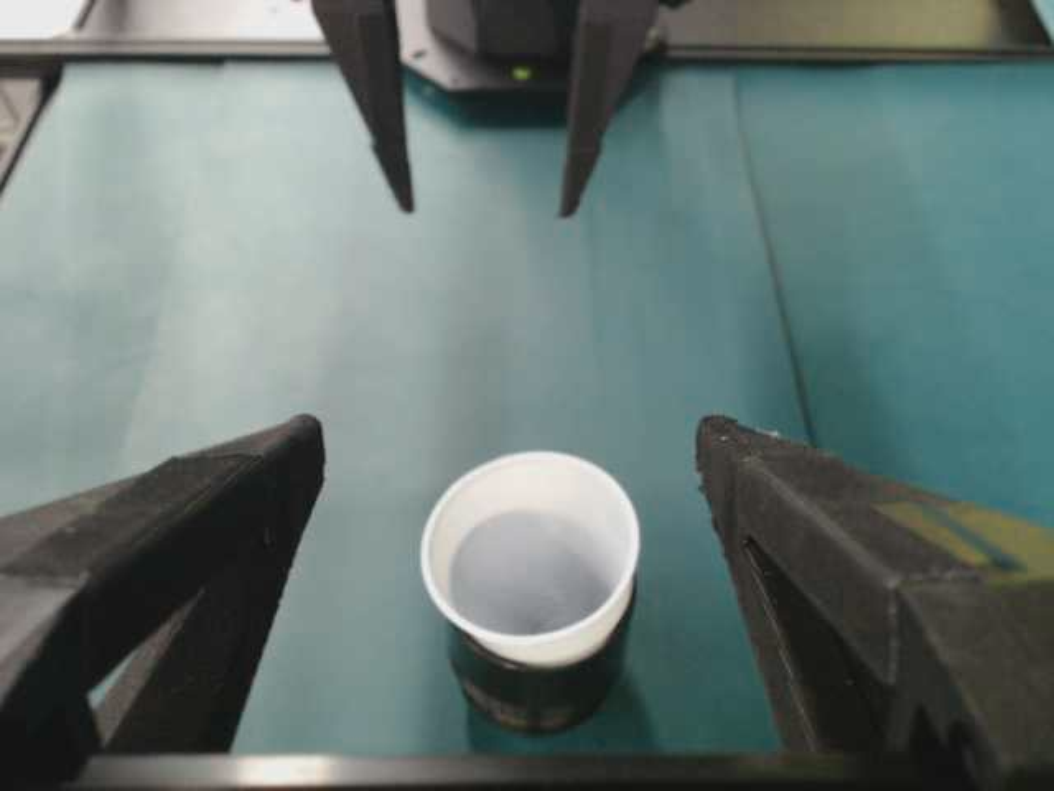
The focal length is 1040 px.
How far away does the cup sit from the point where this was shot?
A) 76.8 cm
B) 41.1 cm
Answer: B)
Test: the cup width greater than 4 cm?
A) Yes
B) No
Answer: A)
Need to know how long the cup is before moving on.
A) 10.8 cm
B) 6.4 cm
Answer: A)
